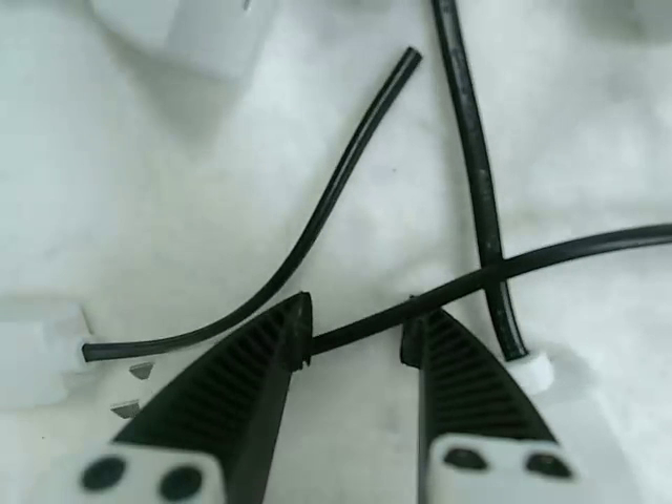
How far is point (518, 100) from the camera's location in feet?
0.338

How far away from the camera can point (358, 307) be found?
0.125 m

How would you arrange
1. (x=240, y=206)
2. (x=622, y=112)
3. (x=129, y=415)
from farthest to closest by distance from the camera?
(x=129, y=415), (x=240, y=206), (x=622, y=112)

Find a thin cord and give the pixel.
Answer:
(546,255)

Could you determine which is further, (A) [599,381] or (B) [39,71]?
(B) [39,71]

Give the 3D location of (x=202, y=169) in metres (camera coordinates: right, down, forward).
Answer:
(-0.039, -0.022, 0.127)

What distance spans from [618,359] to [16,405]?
16.6cm

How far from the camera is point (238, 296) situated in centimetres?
13.4

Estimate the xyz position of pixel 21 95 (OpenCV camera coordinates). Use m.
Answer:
(-0.094, -0.046, 0.137)

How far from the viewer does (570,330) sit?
0.112 metres

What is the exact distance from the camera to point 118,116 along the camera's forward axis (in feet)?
0.427

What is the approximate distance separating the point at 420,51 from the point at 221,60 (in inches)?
1.74

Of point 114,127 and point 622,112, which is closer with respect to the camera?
point 622,112

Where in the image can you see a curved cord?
(331, 198)

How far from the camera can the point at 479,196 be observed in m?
0.102

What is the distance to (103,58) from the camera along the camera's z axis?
127mm

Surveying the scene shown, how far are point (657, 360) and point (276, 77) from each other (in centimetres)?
11.1

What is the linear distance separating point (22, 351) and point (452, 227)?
0.405ft

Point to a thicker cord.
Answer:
(467, 158)

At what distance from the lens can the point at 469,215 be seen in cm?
11.2
